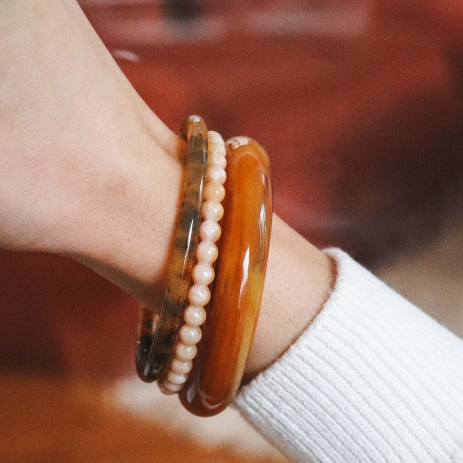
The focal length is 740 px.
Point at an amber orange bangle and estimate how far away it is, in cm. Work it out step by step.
Position in the image: (234, 280)
Edge pixels: (211, 415), (255, 141)
Apparent size = √((255 − 211)² + (415 − 141)²) = 278 px
Physical size ≈ 7.5 cm
Depth = focal length × physical size / apparent size = 740 × 7.5 / 278 = 20.0 cm
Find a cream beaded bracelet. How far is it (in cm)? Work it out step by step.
Position in the image: (200, 269)
Edge pixels: (176, 391), (220, 136)
Apparent size = √((220 − 176)² + (391 − 136)²) = 259 px
Physical size ≈ 7.2 cm
Depth = focal length × physical size / apparent size = 740 × 7.2 / 259 = 20.6 cm
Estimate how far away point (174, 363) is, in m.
0.210
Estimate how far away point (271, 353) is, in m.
0.215
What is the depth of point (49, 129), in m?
0.185
